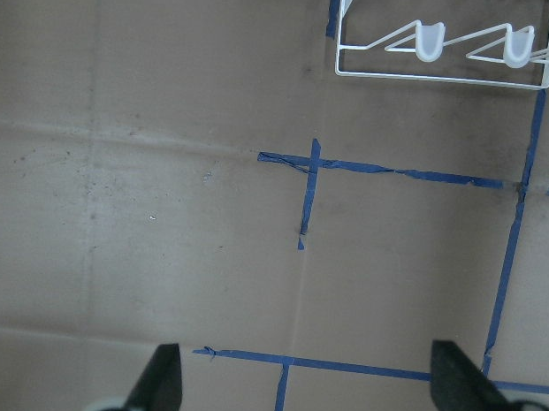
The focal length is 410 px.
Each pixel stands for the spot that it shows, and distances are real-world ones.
**Based on this photo, what's the distance between point (171, 42) and point (312, 224)? Round it.**
25 centimeters

**Based on this photo, what's the distance between point (433, 251) and point (286, 218)? Round it.**
17 centimeters

**Based on this photo, what's the distance between point (148, 273) and point (244, 31)? Round it.**
30 centimeters

**What is the depth value of point (286, 218)? Round it.**
47 centimeters

**What's the distance from my viewpoint to point (244, 31)? Round it.**
44 centimeters

